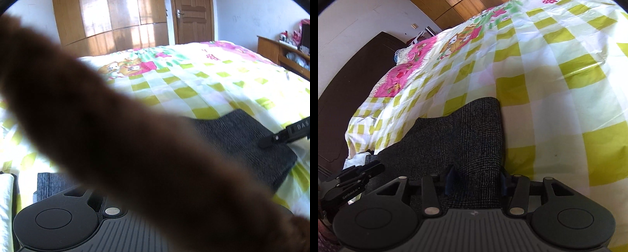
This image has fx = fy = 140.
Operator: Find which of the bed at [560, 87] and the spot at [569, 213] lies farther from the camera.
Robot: the bed at [560, 87]
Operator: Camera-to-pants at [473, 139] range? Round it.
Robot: around 15 cm
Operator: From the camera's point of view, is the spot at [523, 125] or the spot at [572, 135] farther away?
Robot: the spot at [523, 125]
